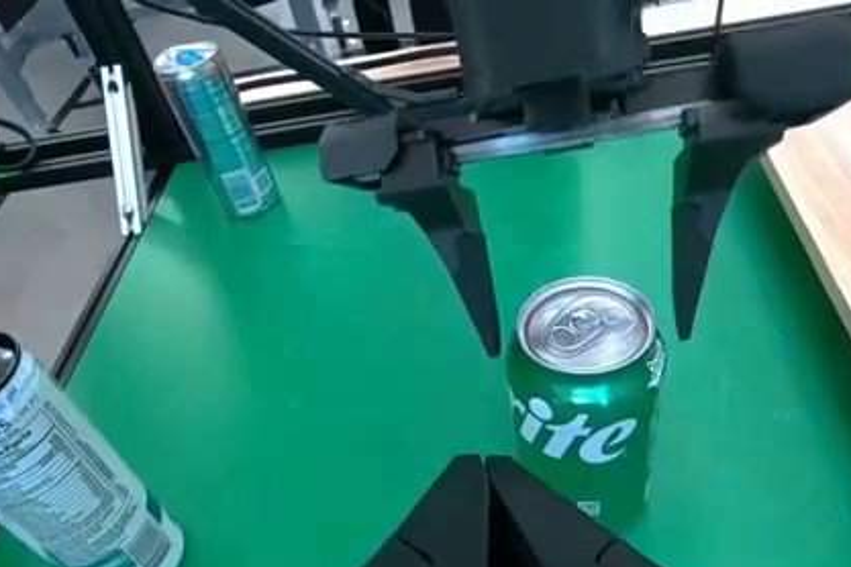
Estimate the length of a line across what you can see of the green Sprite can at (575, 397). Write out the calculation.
Real size ≈ 5.7 cm
Opposite edges: (509, 387), (653, 409)
Apparent size = √((653 - 509)² + (409 - 387)²) = 146 px
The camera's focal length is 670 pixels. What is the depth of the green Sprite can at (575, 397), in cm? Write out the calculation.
Distance from the camera = focal length · real size / apparent size = 670 · 5.7 / 146 = 26.2 cm
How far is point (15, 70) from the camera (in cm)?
264.9
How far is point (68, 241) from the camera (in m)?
2.33
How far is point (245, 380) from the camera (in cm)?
45.6
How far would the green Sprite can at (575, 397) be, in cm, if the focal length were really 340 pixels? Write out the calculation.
Distance from the camera = focal length · real size / apparent size = 340 · 5.7 / 146 = 13.3 cm
